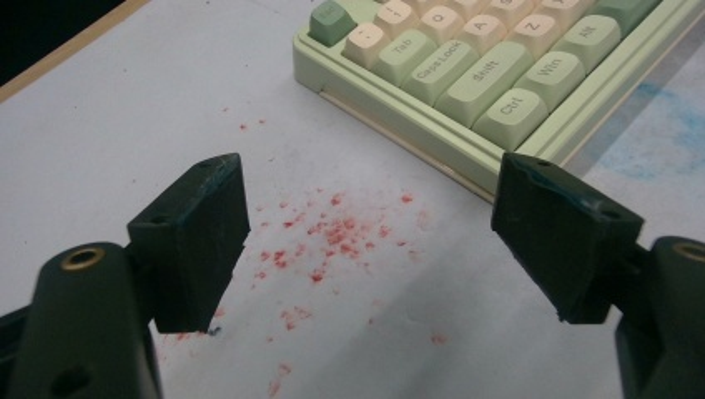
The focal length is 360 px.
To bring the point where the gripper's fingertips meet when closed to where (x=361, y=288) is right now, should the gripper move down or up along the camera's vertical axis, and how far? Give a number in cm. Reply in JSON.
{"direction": "down", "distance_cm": 3.9}

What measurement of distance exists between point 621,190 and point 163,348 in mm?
191

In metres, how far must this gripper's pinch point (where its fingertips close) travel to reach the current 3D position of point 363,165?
0.07

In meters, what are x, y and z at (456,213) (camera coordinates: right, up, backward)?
(0.042, -0.005, -0.147)

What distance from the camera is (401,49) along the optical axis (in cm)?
15.8

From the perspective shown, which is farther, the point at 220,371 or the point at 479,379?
the point at 220,371

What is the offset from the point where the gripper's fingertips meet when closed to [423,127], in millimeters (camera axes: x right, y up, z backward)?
(24, 25, -39)

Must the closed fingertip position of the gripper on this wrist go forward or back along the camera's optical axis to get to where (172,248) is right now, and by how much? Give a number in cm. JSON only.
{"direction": "back", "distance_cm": 3.6}

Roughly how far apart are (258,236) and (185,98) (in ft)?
0.43

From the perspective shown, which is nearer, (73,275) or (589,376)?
(73,275)

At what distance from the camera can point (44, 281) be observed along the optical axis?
6.4 cm

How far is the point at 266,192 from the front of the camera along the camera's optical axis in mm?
179

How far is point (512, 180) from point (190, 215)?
0.08m

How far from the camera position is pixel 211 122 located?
21.9 cm

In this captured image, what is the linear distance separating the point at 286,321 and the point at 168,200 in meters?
0.08

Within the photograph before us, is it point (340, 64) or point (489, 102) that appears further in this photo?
point (340, 64)

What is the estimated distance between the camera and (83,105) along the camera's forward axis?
10.64 inches

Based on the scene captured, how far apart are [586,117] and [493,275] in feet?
0.22

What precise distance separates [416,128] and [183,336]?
5.12 inches

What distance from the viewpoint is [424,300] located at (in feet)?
0.43

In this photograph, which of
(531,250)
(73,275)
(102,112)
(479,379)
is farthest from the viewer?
(102,112)

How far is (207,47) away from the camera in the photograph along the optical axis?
266 mm

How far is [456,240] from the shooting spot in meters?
0.14

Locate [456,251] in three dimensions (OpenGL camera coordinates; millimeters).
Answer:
(40, -20, -139)

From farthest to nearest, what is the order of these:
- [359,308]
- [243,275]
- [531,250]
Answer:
1. [243,275]
2. [359,308]
3. [531,250]

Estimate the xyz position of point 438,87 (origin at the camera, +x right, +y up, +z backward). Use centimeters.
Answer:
(3.5, 4.6, -14.6)

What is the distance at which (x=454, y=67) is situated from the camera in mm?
148
